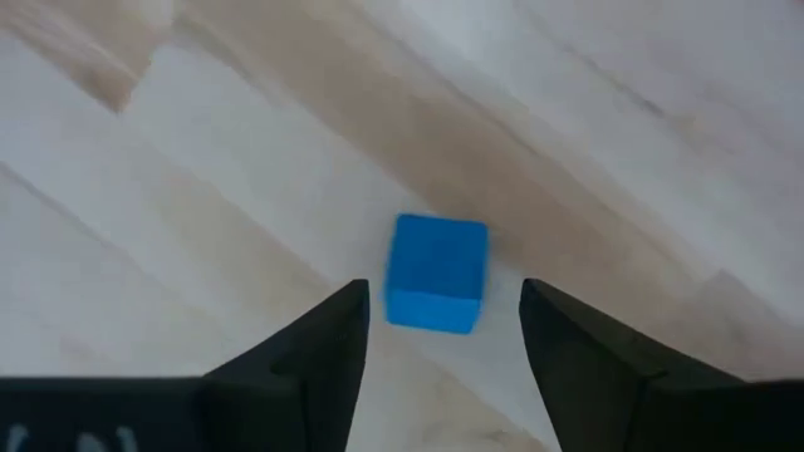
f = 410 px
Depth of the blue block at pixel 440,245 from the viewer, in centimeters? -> Somewhere near 13.5 centimeters.
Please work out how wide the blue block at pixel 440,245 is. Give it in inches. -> roughly 1.2 inches
